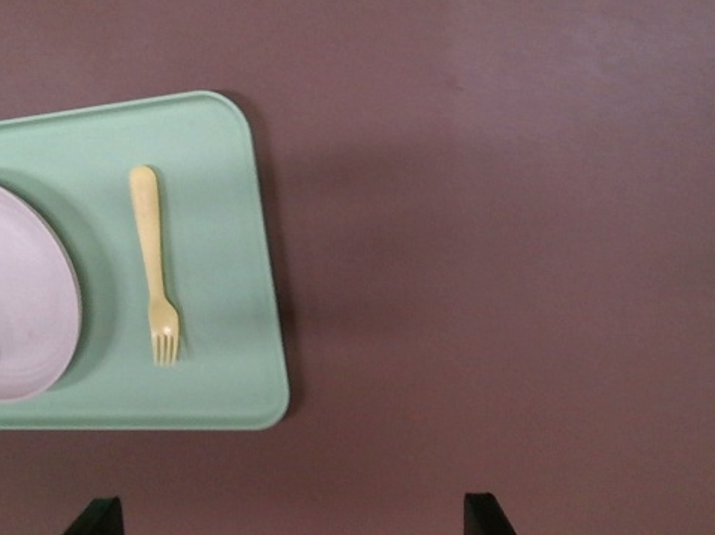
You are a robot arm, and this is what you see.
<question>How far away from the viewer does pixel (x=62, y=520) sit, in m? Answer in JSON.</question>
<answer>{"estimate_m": 0.540}</answer>
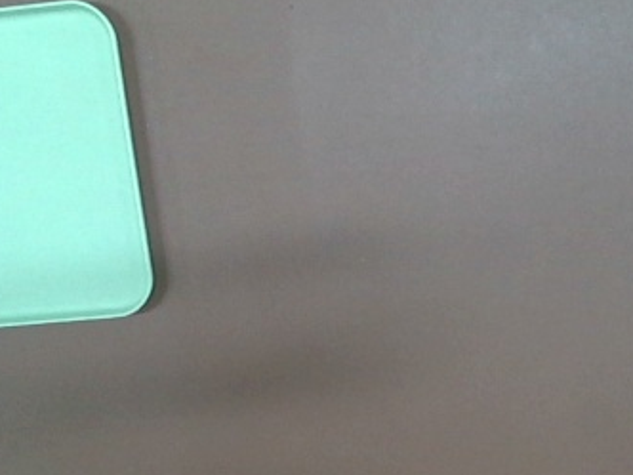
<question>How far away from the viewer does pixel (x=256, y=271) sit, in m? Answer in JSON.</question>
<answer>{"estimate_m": 0.650}</answer>
